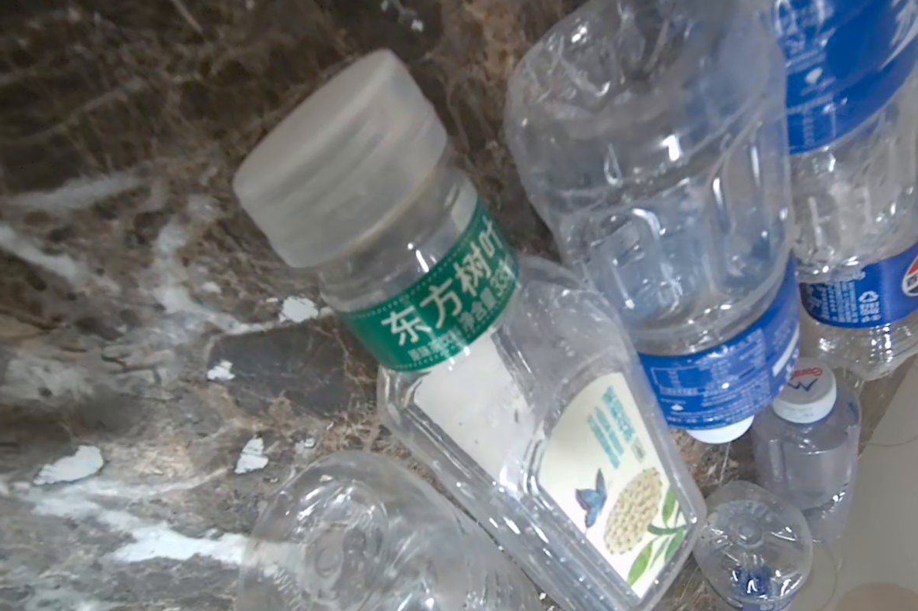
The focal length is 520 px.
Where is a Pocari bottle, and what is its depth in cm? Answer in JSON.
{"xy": [646, 134], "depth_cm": 10.5}
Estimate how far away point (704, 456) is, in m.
0.319
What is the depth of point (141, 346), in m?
0.113
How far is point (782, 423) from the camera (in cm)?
30.0
